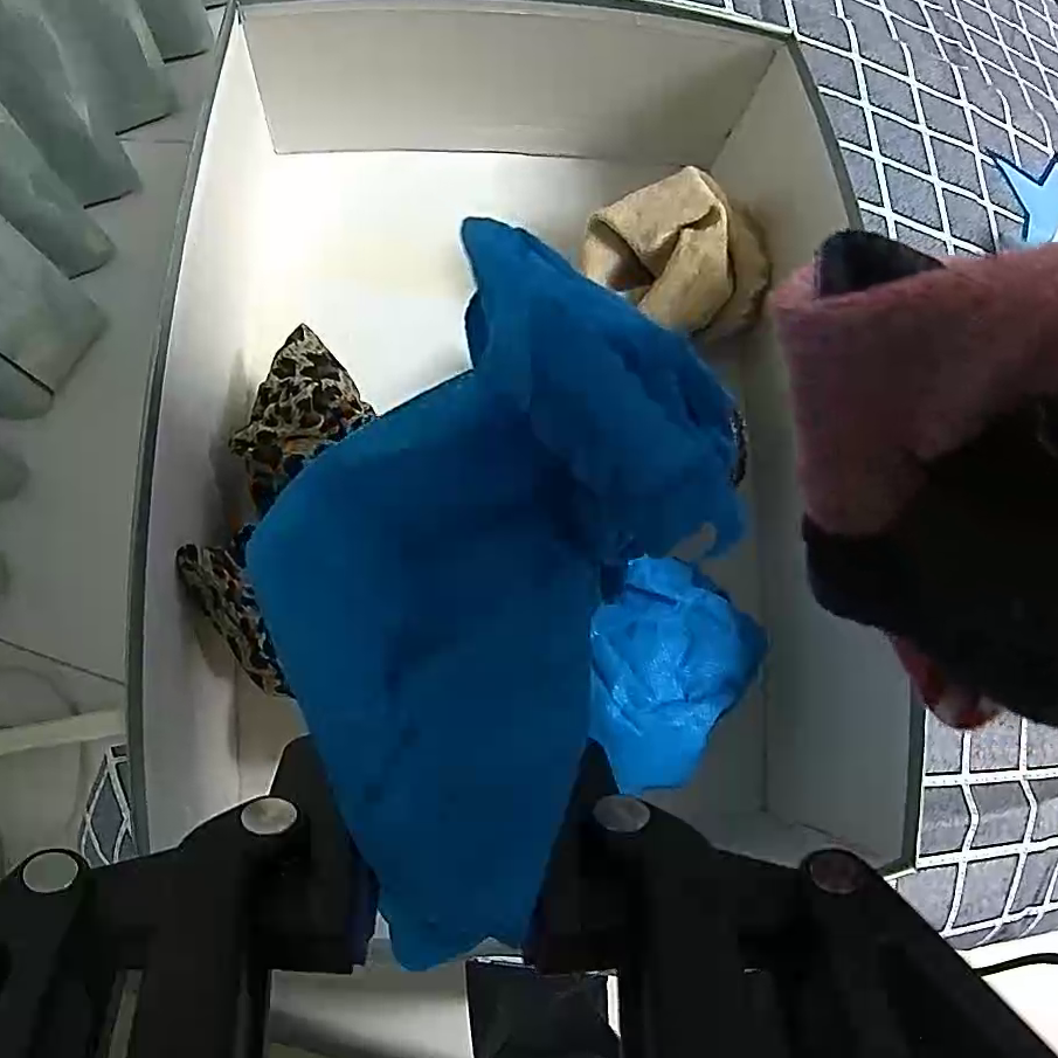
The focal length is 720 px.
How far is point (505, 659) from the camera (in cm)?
7.7
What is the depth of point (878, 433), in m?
0.081
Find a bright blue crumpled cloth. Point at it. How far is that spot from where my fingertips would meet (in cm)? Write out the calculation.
Where the fingertips would meet: pixel (437, 684), depth ~ 13.1 cm
Bright blue crumpled cloth: pixel (458, 543), depth ~ 7.9 cm
Forward = object depth - fingertip depth = 7.9 - 13.1 = -5.2 cm
Right of the fingertips ~ 0.2 cm
Down from the fingertips ~ -3.0 cm
Straight-line distance = sqrt(forward**2 + right**2 + down**2) = sqrt((-5.2)**2 + 0.2**2 + (-3.0)**2) = 6.0 cm
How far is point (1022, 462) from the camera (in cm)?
6.6
